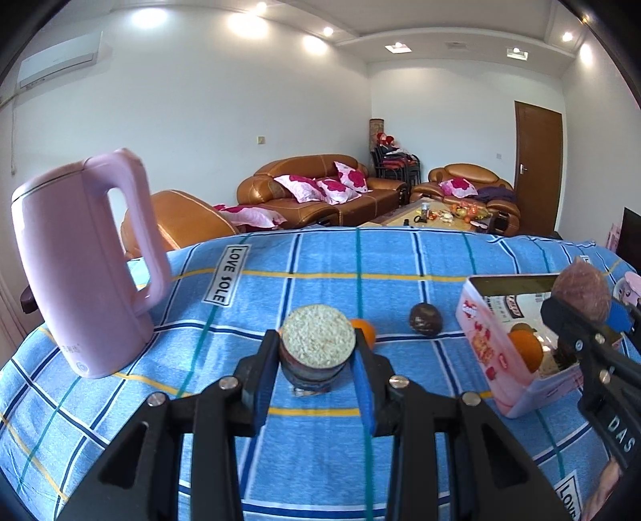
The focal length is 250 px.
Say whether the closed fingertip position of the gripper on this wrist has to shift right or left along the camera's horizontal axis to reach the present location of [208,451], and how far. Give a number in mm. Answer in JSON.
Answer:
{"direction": "left", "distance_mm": 28}

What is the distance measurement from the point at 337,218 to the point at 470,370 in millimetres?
1986

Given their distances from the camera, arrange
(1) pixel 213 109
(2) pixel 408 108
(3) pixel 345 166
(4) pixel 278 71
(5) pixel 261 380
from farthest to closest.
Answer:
1. (2) pixel 408 108
2. (3) pixel 345 166
3. (4) pixel 278 71
4. (1) pixel 213 109
5. (5) pixel 261 380

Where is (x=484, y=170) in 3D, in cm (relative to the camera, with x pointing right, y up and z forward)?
(254.8, 155.3, 275.7)

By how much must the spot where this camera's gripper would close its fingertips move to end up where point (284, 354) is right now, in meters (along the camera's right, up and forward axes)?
(-0.012, 0.000, -0.029)

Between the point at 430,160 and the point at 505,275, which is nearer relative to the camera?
the point at 505,275

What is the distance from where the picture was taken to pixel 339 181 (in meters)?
2.779

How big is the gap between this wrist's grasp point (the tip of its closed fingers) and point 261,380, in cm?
5.0

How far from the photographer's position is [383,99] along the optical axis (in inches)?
136.61

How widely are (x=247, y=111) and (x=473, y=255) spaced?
8.639ft

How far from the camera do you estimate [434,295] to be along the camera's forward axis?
26.1 cm

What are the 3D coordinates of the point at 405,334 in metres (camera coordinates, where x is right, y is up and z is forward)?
(0.091, -0.059, 0.227)

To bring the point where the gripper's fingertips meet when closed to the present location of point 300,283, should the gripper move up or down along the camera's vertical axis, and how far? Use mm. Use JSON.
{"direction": "up", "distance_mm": 24}

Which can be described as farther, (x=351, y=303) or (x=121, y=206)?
(x=121, y=206)

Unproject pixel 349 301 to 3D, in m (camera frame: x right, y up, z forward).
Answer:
(0.038, -0.029, 0.258)

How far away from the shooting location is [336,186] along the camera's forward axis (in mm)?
2430

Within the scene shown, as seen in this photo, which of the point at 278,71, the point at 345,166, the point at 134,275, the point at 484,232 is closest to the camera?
the point at 134,275

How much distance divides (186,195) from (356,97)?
3688 mm

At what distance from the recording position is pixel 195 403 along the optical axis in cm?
7.0

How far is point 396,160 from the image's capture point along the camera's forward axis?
3334mm

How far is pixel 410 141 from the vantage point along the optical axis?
353.3cm

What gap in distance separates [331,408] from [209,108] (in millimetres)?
2529

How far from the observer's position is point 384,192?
2.836 m

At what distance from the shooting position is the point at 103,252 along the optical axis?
16.9cm

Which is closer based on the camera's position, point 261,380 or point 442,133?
point 261,380

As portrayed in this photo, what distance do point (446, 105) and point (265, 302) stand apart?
4428 millimetres

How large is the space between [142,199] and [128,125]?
209.3 cm
